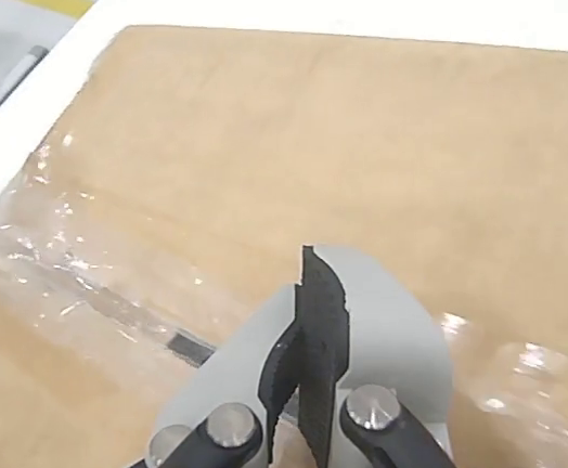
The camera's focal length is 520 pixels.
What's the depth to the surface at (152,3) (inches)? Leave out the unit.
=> 24.2
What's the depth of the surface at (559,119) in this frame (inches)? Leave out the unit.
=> 5.3
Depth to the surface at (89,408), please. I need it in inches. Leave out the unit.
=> 5.7
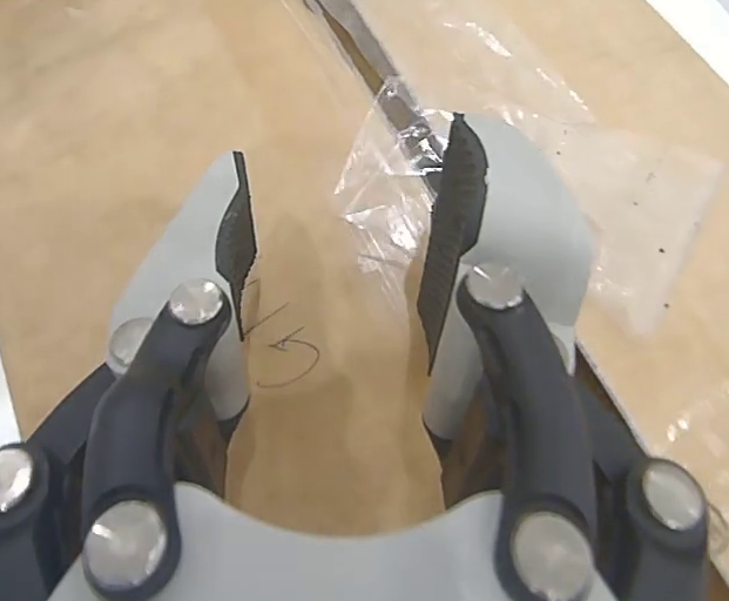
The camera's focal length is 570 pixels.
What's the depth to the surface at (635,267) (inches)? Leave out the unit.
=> 6.5
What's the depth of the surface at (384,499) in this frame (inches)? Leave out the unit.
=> 5.7
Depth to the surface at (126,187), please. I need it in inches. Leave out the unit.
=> 6.1
